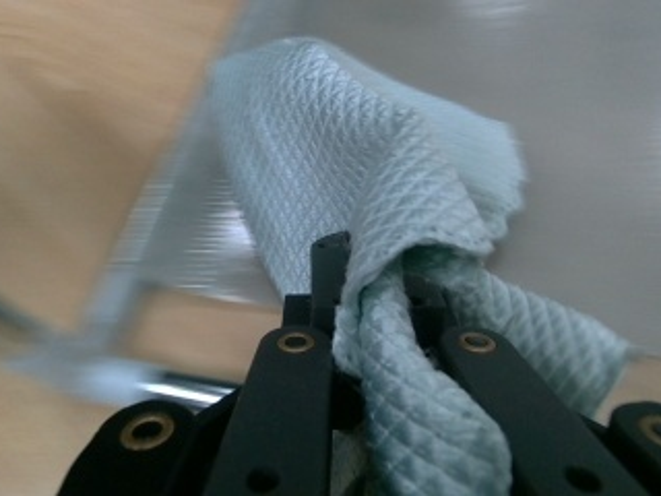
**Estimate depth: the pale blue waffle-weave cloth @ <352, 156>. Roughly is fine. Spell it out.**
ten centimetres

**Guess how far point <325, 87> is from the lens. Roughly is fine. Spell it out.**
eleven centimetres

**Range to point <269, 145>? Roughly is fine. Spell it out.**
twelve centimetres

